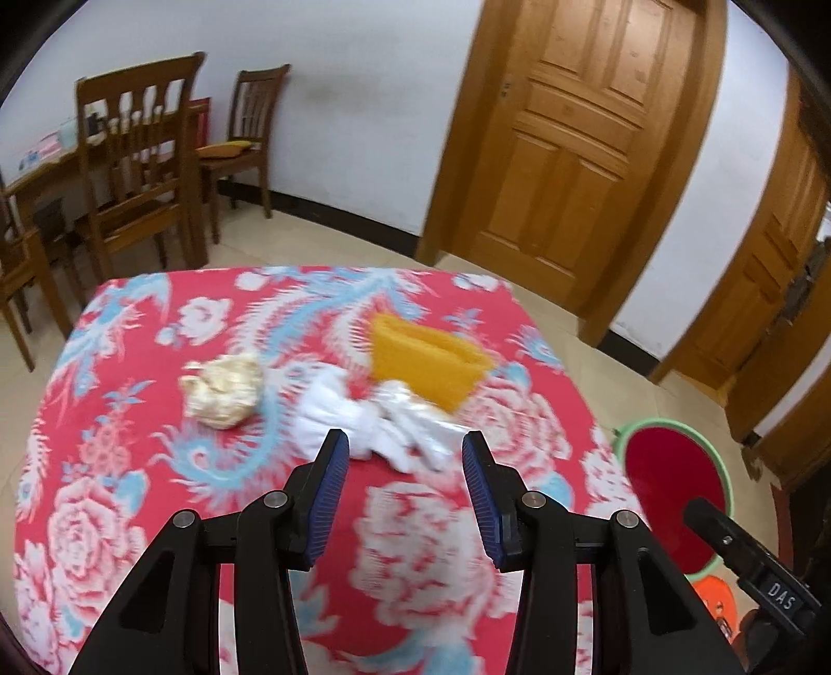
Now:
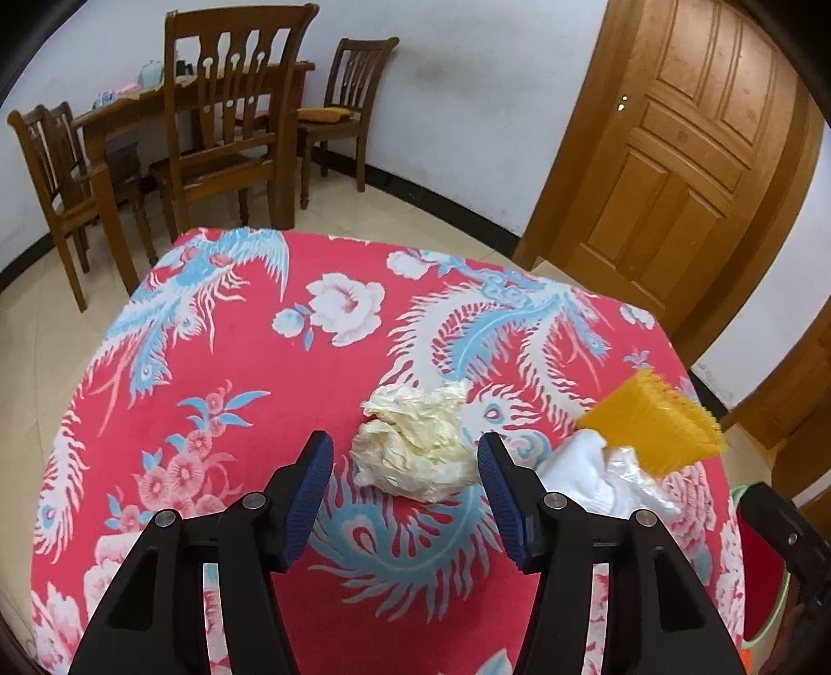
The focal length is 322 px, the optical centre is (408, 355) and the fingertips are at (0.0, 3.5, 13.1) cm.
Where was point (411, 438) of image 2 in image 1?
[210, 383]
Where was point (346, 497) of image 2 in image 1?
[192, 435]
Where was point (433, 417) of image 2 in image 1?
[225, 370]
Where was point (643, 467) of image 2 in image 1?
[421, 397]
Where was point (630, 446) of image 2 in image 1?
[395, 379]
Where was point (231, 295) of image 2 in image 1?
[133, 324]
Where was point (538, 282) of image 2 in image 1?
[365, 272]
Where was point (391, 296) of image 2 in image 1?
[235, 306]
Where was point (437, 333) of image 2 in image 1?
[262, 325]
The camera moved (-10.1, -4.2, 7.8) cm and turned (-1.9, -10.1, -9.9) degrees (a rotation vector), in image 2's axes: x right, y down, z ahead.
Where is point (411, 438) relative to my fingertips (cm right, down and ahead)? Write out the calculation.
Match in image 1: (210, 383)
Lens distortion: too large to triangulate
Depth ≈ 12.9 cm
Right of the camera = (x - centre x) * depth / focal length = (411 - 408) * 12.9 / 322 = 0.1 cm
Down from the camera = (y - centre y) * depth / focal length = (438 - 355) * 12.9 / 322 = 3.3 cm
Offset = (right, down, depth) - fingertips = (0.1, 3.3, 12.9) - (0.0, 3.5, 13.1) = (0.1, -0.2, -0.2) cm
Between the fingers? yes
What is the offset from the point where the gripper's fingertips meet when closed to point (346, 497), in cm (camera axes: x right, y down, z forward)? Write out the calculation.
Match in image 1: (192, 435)
Lens distortion: significant, but it mostly cancels in the depth
Without the rotation = (192, 435) rotated by (1.9, 10.1, 9.9) degrees = (259, 387)
Parallax in y = 387 - 497 = -110 px
Pixels from centre = 387 - 355 = 32 px
Depth = (focal length * move down - pixels from centre * move ahead) / parallax = (322 * (-4.2) - 32 * 7.8) / (-110) = (-1352.4 - 249.6) / (-110) = -1602 / (-110) = 14.6 cm
Right of the camera ≈ -3.1 cm
Down from the camera ≈ 7.0 cm
Offset = (right, down, depth) - fingertips = (-3.1, 7.0, 14.6) - (0.0, 3.5, 13.1) = (-3.1, 3.5, 1.5) cm
Between the fingers? no
